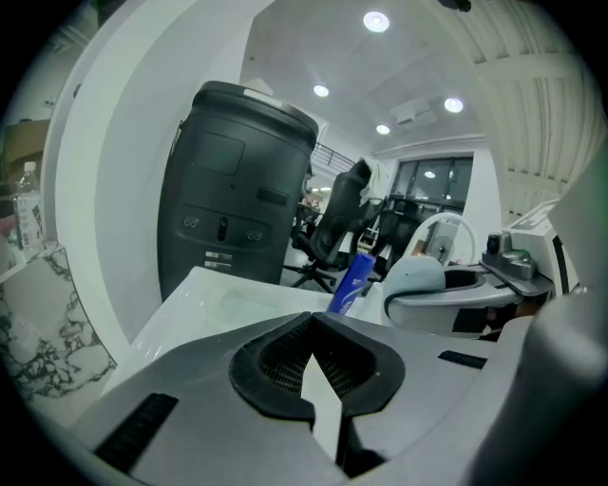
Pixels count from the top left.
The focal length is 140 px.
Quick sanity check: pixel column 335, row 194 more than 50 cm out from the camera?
Yes
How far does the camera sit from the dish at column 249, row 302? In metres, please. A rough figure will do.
0.27 m
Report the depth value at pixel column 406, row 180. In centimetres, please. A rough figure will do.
536 cm
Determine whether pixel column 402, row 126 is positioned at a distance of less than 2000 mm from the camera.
No
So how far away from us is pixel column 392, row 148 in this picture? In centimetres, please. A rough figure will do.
508 cm
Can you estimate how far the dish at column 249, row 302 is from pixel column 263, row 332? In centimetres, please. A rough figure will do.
24 cm
